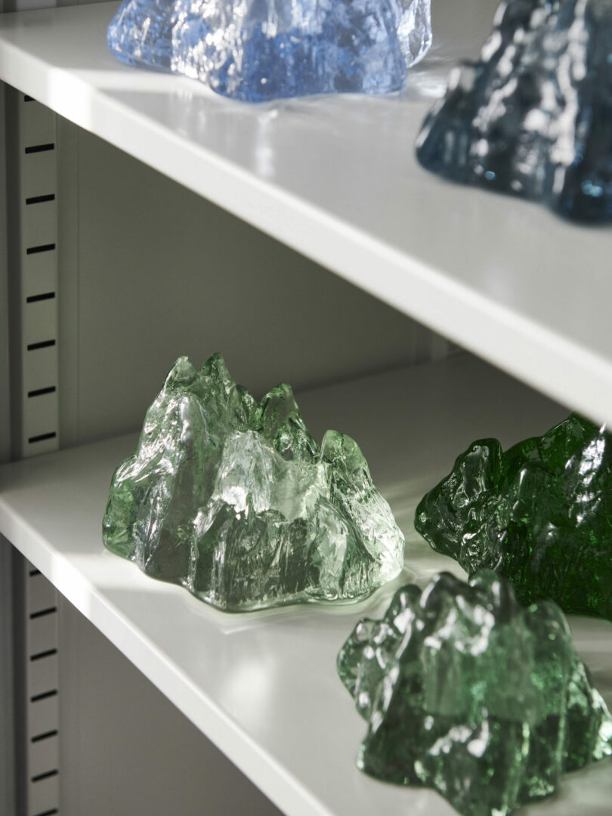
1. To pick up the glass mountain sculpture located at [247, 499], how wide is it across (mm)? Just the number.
140
